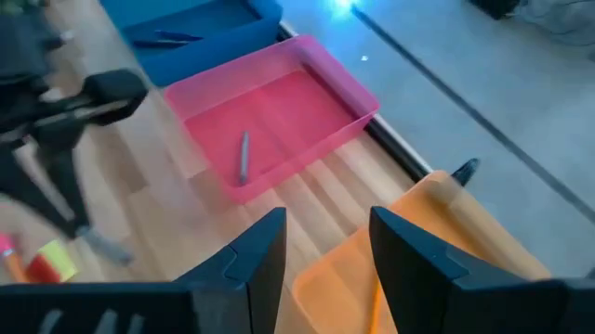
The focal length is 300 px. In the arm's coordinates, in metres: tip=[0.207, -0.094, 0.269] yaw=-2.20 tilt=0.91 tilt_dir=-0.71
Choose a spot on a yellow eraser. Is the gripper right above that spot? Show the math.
Yellow eraser: pixel (54, 251)
Where the gripper would land: (287, 309)
Gap right in the picture: about -0.272 m
Gap up in the picture: about 0.053 m
Picture right, in the arm's axes = (cos(yaw), sin(yaw)) = (cos(-2.20), sin(-2.20)) = (-0.589, -0.808)
Picture up, in the arm's axes = (-sin(yaw), cos(yaw)) = (0.808, -0.589)
Move = gap right * picture right + gap up * picture up = -0.272 * (-0.589, -0.808) + 0.053 * (0.808, -0.589) = (0.203, 0.189) m
New position = tip + move = (0.207, -0.094) + (0.203, 0.189) = (0.410, 0.095) m
Length of the move = sqrt(0.203^2 + 0.189^2) = 0.277 m
Lined up (within 0.02 m)? 0.277 >= 0.02, so no
